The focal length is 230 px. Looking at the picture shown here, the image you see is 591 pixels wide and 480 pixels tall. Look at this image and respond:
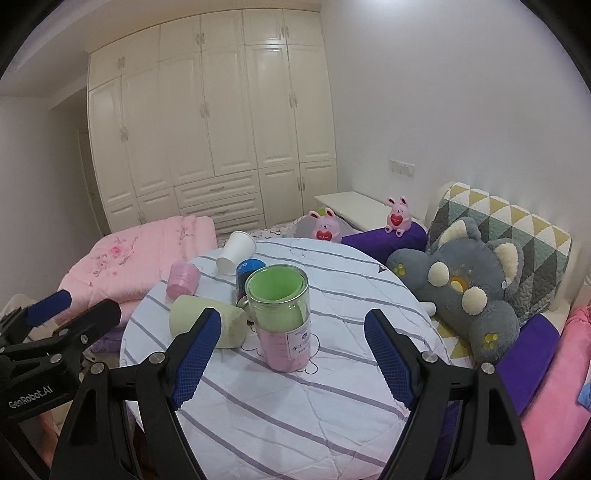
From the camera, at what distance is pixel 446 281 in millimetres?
657

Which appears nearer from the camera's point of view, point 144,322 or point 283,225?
point 144,322

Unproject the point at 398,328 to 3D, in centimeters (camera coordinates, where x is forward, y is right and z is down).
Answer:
(30.9, 16.3, 11.4)

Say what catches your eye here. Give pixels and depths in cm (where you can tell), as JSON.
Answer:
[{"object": "grey plush toy", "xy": [473, 284], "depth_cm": 56.0}, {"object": "pale green cup", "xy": [231, 326], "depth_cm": 29.0}, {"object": "pink cup", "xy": [182, 280], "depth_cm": 40.4}, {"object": "white cup", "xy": [236, 252], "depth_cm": 48.4}, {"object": "patterned pillow", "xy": [517, 229]}]

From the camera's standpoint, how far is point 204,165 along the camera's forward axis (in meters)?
1.806

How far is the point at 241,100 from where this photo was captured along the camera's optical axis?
163.2 centimetres

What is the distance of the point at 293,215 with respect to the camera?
2250 millimetres

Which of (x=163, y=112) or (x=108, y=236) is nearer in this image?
(x=108, y=236)

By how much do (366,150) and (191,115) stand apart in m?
1.495

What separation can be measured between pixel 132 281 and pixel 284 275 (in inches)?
34.25

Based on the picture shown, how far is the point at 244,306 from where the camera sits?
0.338 m

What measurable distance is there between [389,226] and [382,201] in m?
0.778

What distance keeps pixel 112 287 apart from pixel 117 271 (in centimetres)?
13.9

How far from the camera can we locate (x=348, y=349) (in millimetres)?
292

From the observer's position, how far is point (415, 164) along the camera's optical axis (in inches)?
45.54

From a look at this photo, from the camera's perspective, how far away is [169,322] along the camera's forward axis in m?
0.288

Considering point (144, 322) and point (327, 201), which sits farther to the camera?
point (327, 201)

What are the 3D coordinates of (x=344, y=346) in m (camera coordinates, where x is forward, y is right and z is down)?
(0.298, 0.075, 0.131)
